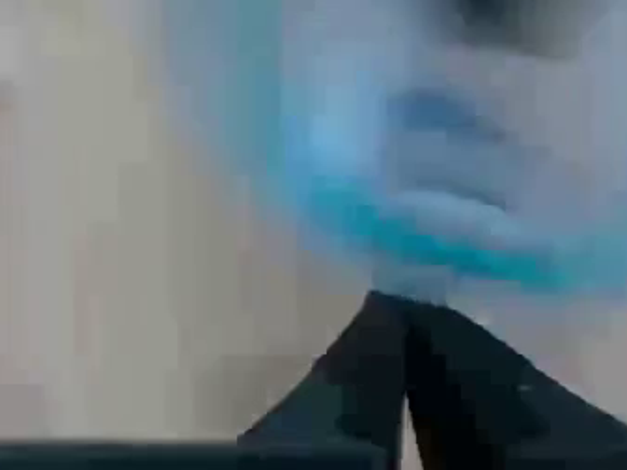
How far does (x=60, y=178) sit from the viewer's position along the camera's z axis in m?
0.19

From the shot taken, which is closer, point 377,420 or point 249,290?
point 377,420

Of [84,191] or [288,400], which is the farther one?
[84,191]

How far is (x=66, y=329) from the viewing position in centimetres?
17.5

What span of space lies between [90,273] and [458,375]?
135mm

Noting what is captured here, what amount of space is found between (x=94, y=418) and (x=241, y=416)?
1.54 inches

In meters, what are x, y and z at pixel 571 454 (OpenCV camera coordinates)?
(0.020, 0.017, 0.047)

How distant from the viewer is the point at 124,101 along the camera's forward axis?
0.20 m

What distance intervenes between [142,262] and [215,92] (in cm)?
5.8

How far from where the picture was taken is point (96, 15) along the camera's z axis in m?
0.21

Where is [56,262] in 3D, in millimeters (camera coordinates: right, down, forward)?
(-74, 8, 181)

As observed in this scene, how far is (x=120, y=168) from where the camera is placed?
0.622 ft

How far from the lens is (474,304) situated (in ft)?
0.57

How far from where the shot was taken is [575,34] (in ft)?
0.64

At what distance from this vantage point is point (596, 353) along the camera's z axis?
0.579 ft

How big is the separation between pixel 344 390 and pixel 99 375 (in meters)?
0.12

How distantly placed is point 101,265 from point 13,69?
0.239ft

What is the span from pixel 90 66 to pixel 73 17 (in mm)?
20

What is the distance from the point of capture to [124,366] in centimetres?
17.3

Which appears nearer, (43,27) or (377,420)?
(377,420)

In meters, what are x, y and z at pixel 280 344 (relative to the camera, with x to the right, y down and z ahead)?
(-0.009, 0.031, 0.177)
